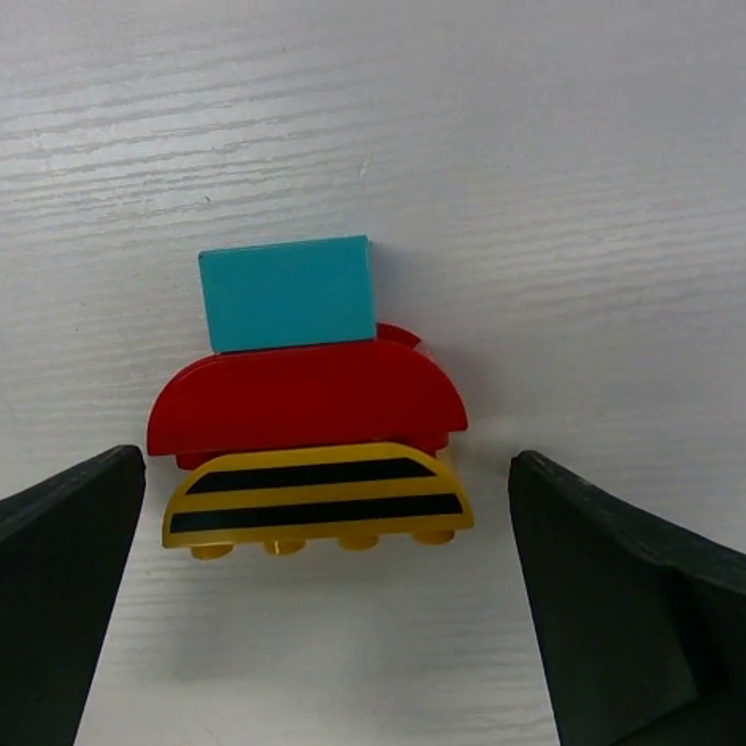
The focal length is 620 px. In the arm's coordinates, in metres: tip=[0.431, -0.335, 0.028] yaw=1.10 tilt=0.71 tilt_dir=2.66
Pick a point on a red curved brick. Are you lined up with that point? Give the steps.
Red curved brick: at (303, 400)
Where the gripper would land if lowered straight down: (321, 461)
Offset right in the image: about -0.001 m
Offset up in the image: about 0.021 m
Image right, in the arm's axes = (cos(yaw), sin(yaw)) = (cos(1.10), sin(1.10)) = (0.454, 0.891)
Image up, in the arm's axes = (-sin(yaw), cos(yaw)) = (-0.891, 0.454)
Move = offset right * image right + offset up * image up = -0.001 * (0.454, 0.891) + 0.021 * (-0.891, 0.454) = (-0.019, 0.009) m
Target = tip + move = (0.431, -0.335) + (-0.019, 0.009) = (0.412, -0.326) m
Length of the move = sqrt((-0.019)^2 + 0.009^2) = 0.021 m
Lined up (within 0.02 m)? 0.021 >= 0.02, so no
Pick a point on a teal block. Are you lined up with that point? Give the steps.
Teal block: at (288, 294)
Where the gripper would land if lowered straight down: (321, 461)
Offset right in the image: about -0.005 m
Offset up in the image: about 0.040 m
Image right, in the arm's axes = (cos(yaw), sin(yaw)) = (cos(1.10), sin(1.10)) = (0.454, 0.891)
Image up, in the arm's axes = (-sin(yaw), cos(yaw)) = (-0.891, 0.454)
Move = offset right * image right + offset up * image up = -0.005 * (0.454, 0.891) + 0.040 * (-0.891, 0.454) = (-0.038, 0.014) m
Target = tip + move = (0.431, -0.335) + (-0.038, 0.014) = (0.393, -0.321) m
Length of the move = sqrt((-0.038)^2 + 0.014^2) = 0.040 m
Lined up (within 0.02 m)? 0.040 >= 0.02, so no
